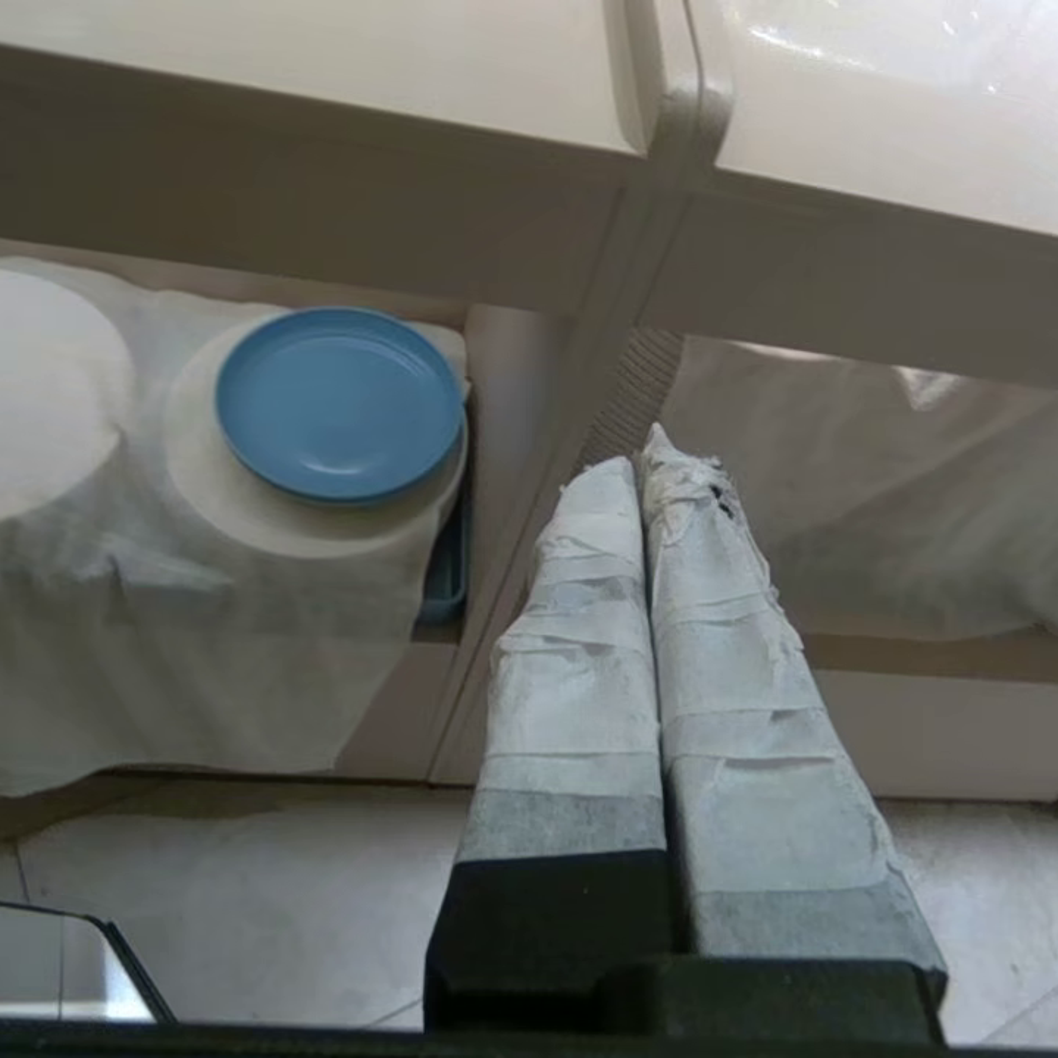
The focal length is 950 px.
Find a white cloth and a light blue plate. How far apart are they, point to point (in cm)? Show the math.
White cloth: at (979, 509), depth ≈ 82.0 cm
Light blue plate: at (340, 391), depth ≈ 79.2 cm
Difference across the image ≈ 55.4 cm
Depth difference = 82.0 - 79.2 = 2.8 cm
Straight-line distance = √(difference across the image² + depth difference²) = √(55.4² + 2.8²) = 55.5 cm
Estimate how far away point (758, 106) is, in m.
0.423
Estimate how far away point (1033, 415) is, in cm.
74.0
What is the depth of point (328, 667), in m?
0.794
